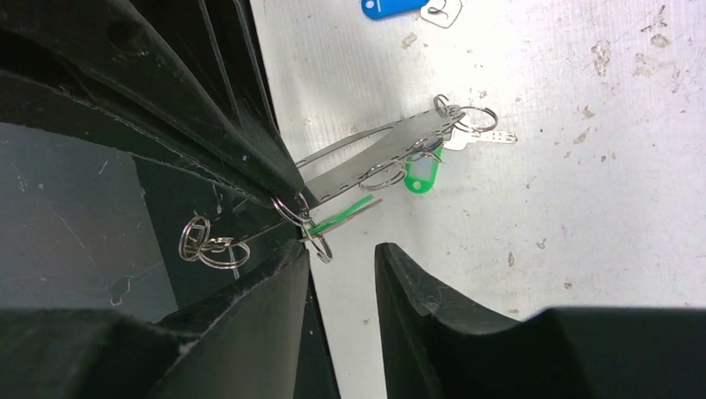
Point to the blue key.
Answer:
(393, 4)

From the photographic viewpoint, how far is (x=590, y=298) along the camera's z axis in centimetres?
27.5

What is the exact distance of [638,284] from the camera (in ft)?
0.876

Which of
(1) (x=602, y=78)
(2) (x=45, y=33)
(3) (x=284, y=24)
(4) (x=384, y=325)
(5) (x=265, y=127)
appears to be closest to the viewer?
(2) (x=45, y=33)

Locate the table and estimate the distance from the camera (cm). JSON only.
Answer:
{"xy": [588, 254], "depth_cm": 26.9}

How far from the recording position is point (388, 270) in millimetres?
113

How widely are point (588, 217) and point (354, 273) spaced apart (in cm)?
17.6

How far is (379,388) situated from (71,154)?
0.345 meters

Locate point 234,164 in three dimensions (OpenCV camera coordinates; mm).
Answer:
(-40, -12, 124)

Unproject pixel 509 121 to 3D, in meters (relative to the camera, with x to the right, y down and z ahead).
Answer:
(0.108, -0.053, 0.259)

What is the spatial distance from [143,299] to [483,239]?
313mm

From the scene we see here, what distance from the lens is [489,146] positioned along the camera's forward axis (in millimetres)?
265

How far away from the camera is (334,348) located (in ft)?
1.067

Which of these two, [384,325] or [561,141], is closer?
[384,325]

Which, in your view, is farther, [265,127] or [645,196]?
[645,196]

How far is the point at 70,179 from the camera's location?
0.337m

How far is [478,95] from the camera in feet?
0.849

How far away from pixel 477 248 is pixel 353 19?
189 millimetres

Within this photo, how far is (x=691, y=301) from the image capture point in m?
0.263
